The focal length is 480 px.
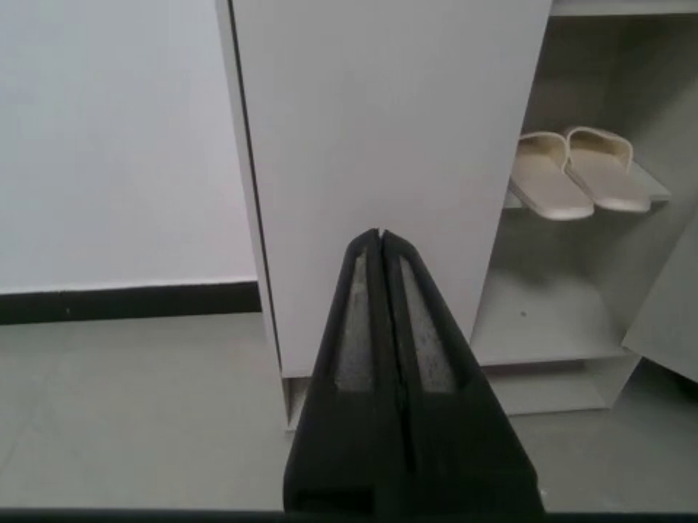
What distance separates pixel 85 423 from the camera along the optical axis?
664mm

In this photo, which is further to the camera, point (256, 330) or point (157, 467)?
point (256, 330)

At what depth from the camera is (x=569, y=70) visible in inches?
24.55

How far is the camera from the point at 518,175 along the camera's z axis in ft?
1.751

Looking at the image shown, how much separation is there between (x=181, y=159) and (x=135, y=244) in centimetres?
16.7

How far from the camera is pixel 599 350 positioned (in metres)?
0.604

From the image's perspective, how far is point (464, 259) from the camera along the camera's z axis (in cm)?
47.7

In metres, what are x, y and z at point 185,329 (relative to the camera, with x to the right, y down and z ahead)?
(-0.271, 0.112, 0.788)

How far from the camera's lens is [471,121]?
0.386m

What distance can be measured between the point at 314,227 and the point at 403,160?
0.097 m

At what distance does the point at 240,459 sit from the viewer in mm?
628

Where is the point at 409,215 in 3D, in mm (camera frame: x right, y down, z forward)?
(54, -41, 435)

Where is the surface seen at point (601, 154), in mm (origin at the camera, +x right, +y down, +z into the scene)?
(291, -123, 558)

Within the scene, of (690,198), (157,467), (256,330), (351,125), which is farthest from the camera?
(256,330)

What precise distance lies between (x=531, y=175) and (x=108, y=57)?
1.661 feet

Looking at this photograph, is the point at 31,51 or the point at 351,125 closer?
the point at 351,125

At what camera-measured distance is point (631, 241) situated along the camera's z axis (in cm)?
59.7

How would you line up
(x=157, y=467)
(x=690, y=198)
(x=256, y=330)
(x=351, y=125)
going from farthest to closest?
(x=256, y=330) → (x=157, y=467) → (x=690, y=198) → (x=351, y=125)

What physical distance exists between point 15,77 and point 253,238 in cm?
39.7

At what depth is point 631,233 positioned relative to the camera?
1.956 feet

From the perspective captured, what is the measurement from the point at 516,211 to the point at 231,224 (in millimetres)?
439

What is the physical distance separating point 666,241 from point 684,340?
0.116 metres
